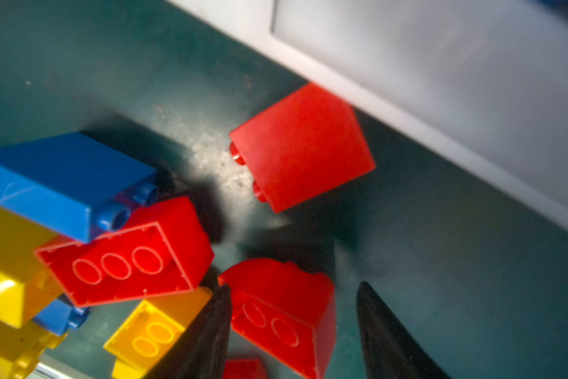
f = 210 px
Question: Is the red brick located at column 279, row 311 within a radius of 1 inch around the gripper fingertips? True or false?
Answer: true

